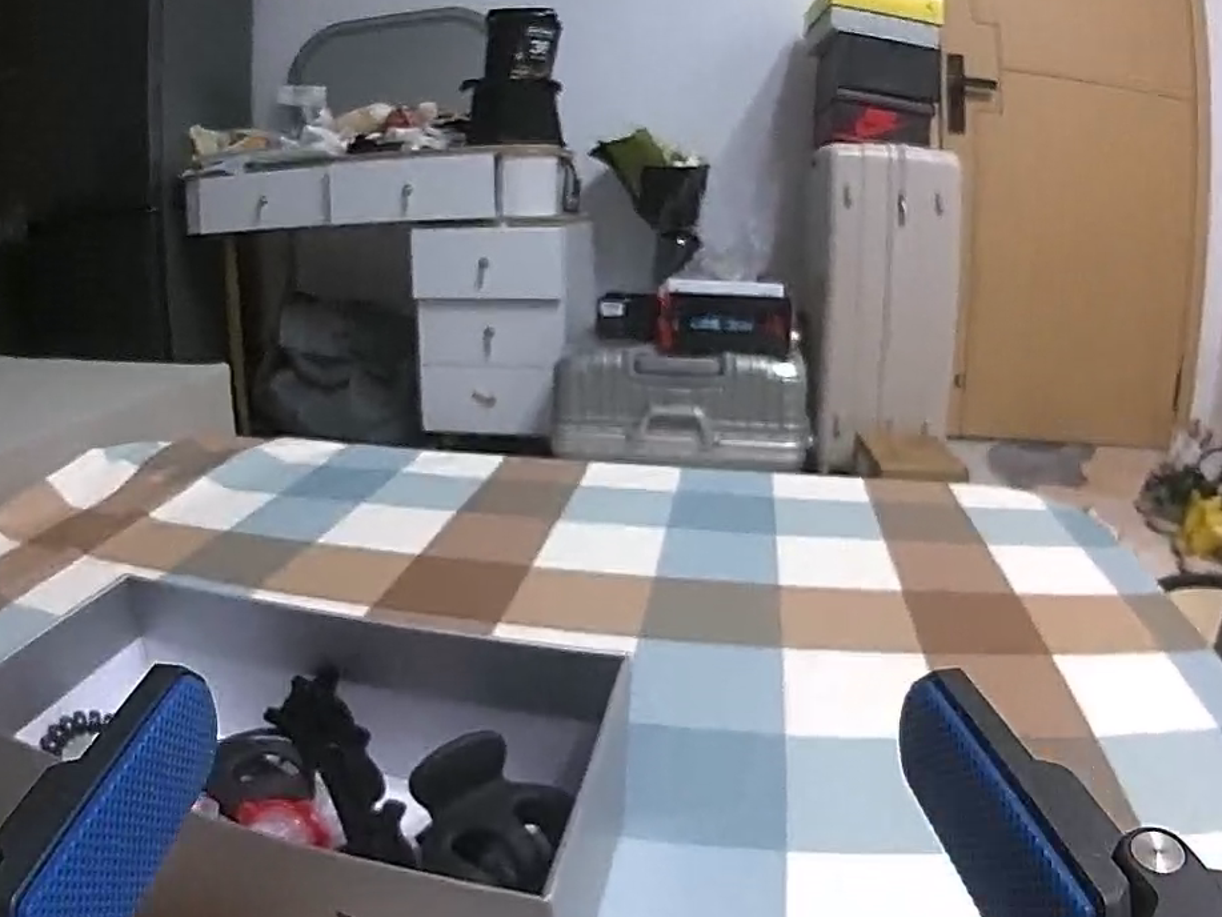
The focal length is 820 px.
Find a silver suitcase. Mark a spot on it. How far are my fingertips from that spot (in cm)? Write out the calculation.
Where the fingertips would meet: at (570, 661), depth: about 12.9 cm
Silver suitcase: at (624, 401), depth: about 149.2 cm
Forward = object depth - fingertip depth = 149.2 - 12.9 = 136.3 cm
Right of the fingertips: about 10.9 cm
Down from the fingertips: about -9.6 cm
Straight-line distance = sqrt(forward^2 + right^2 + down^2) = sqrt(136.3^2 + 10.9^2 + (-9.6)^2) = 137.1 cm
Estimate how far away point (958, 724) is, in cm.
8.8
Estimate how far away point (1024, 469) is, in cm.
179.6
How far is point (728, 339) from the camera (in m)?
1.444
